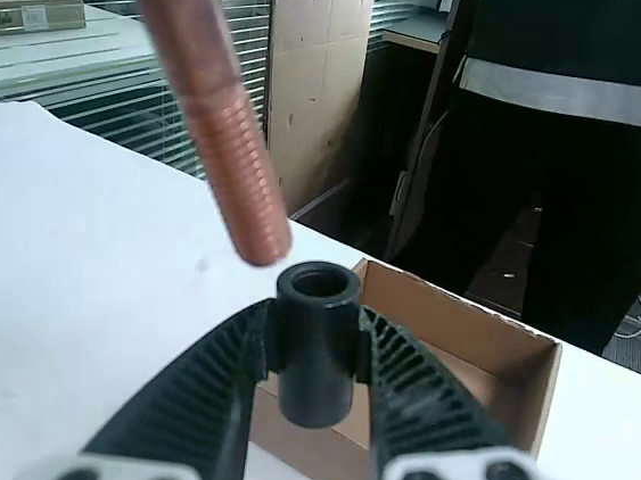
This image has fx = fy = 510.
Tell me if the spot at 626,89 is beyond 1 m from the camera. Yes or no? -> No
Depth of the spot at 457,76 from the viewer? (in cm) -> 85.4 cm
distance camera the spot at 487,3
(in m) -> 0.751 m
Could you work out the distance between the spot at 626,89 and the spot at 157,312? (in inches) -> 25.1 in
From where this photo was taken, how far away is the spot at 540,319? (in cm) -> 90.5 cm
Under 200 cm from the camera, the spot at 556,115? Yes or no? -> Yes
